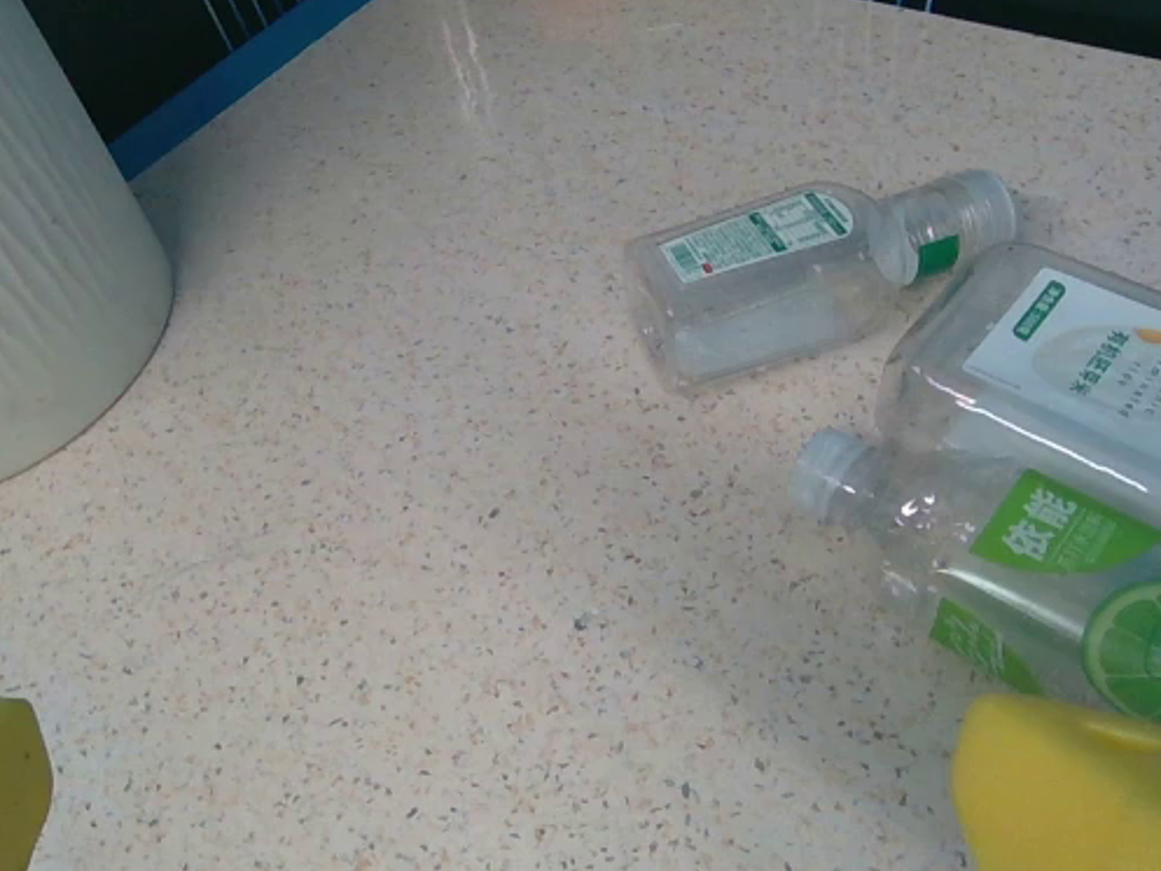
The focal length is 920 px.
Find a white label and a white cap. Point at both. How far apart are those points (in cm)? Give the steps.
White label: pixel (802, 220), depth ≈ 37.3 cm
White cap: pixel (835, 451), depth ≈ 32.6 cm
Gap across the image ≈ 9.2 cm
Depth gap = 37.3 - 32.6 = 4.7 cm
Straight-line distance = √(gap across the image² + depth gap²) = √(9.2² + 4.7²) = 10.3 cm
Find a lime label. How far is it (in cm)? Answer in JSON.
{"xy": [958, 629], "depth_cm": 28.7}
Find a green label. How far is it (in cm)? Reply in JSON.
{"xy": [1047, 528], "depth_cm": 27.8}
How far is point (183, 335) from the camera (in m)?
0.513
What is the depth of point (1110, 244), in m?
0.404
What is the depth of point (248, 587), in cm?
40.0
